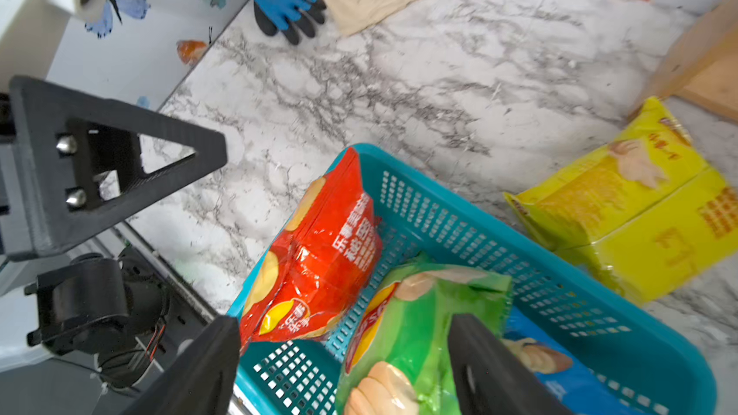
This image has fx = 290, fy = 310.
fingertips to the yellow bag at (640, 205), forward component along the approach axis only (centimetres)? Number only.
Answer:
18.7
What lateral offset do the fingertips have to make up to be aligned with the yellow bag at (640, 205) (centimetres)?
Answer:
30.3 to the right
